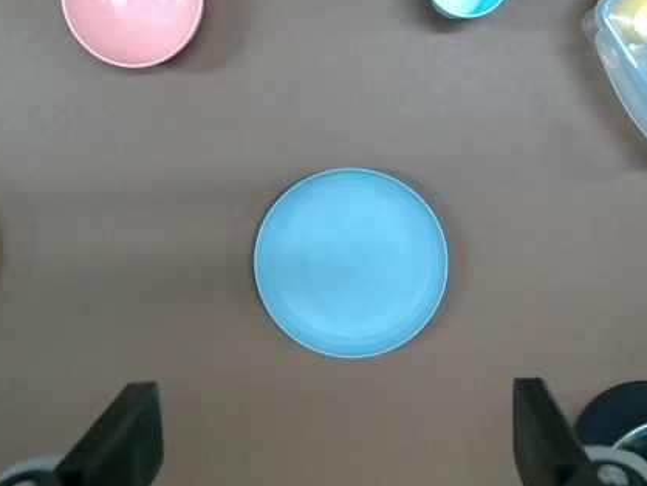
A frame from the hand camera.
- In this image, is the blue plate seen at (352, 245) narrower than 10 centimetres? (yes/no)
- No
